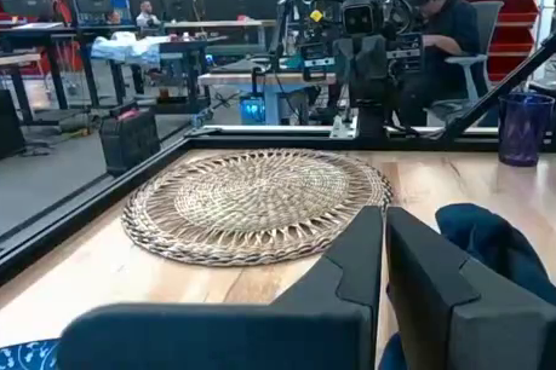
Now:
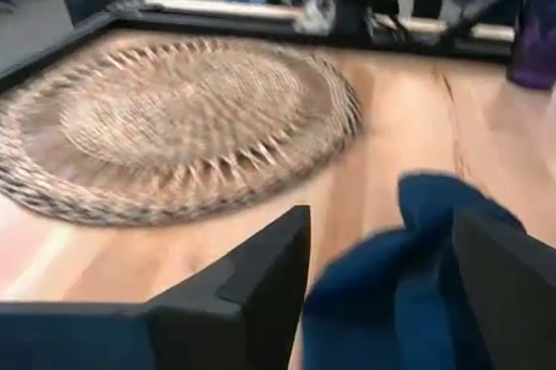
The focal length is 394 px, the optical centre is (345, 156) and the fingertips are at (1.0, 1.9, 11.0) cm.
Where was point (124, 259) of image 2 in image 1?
[250, 284]
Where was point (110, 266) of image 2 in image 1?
[243, 288]
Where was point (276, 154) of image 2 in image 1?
[339, 217]
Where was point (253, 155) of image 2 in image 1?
[322, 219]
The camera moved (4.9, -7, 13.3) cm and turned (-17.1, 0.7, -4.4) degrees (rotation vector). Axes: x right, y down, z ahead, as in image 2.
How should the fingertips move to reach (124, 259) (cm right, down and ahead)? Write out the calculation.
In image 1: (250, 284)
Lens distortion: small
With the camera's turn undone = (250, 284) rotated by (17.1, -0.7, 4.4) degrees = (245, 155)
Disparity in x = 245 − 124 = 121 px
Pixels from centre = 245 − 345 = -100 px
Depth = (focal length × move right − pixels from centre × move ahead) ÷ disparity = (394 × 4.9 − (-100) × 13.3) ÷ 121 = (1930.6 − (-1330)) ÷ 121 = 3260.6 ÷ 121 = 26.9 cm
Right of the camera ≈ -15.3 cm
Down from the camera ≈ 7.1 cm
From the fingertips = (right, down, depth) − fingertips = (-15.3, 7.1, 26.9) − (1.0, 1.9, 11.0) = (-16.3, 5.2, 15.9) cm
If I closed now, would that point be between the fingertips? no
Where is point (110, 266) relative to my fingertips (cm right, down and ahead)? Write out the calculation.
In image 1: (243, 288)
Lens distortion: small
With the camera's turn undone = (243, 288) rotated by (17.1, -0.7, 4.4) degrees = (238, 158)
Disparity in x = 238 − 110 = 128 px
Pixels from centre = 238 − 345 = -107 px
Depth = (focal length × move right − pixels from centre × move ahead) ÷ disparity = (394 × 4.9 − (-107) × 13.3) ÷ 128 = (1930.6 − (-1423.1)) ÷ 128 = 3353.7 ÷ 128 = 26.2 cm
Right of the camera ≈ -15.8 cm
Down from the camera ≈ 7.4 cm
From the fingertips = (right, down, depth) − fingertips = (-15.8, 7.4, 26.2) − (1.0, 1.9, 11.0) = (-16.8, 5.5, 15.2) cm
If I closed now, would that point be between the fingertips? no
